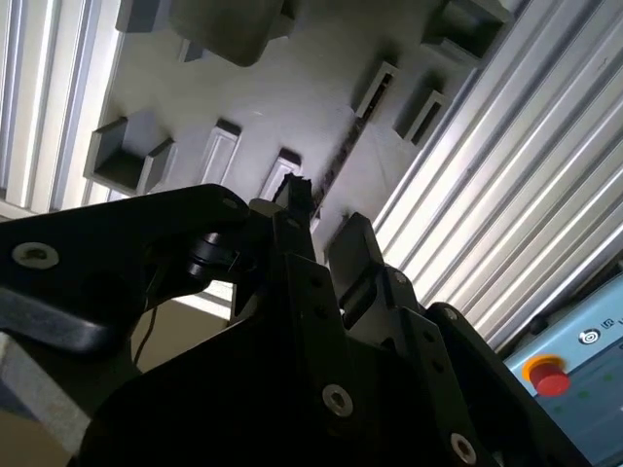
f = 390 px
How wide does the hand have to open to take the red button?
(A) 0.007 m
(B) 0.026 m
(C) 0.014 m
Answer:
(B)
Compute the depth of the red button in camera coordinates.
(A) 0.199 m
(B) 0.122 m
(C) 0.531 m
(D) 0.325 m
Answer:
(D)
